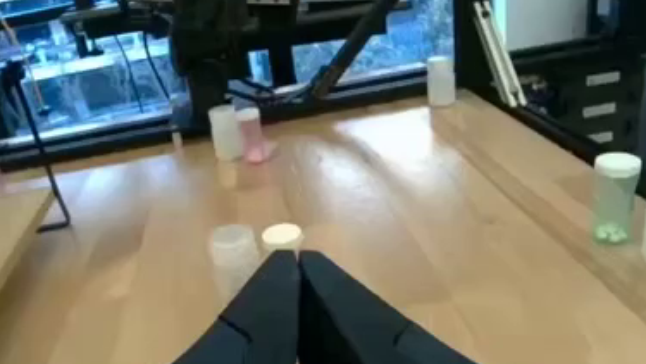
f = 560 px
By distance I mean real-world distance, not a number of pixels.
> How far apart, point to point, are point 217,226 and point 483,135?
~31.6 cm
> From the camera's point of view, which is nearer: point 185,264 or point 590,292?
point 590,292
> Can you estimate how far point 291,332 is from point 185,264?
~41.9 cm
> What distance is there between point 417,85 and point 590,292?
~47.3 cm
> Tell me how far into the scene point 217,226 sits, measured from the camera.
~52.8 cm
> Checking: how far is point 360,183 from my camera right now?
~57.4 cm
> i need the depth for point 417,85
~81.1 cm
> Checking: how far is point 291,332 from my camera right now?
~7.2 cm
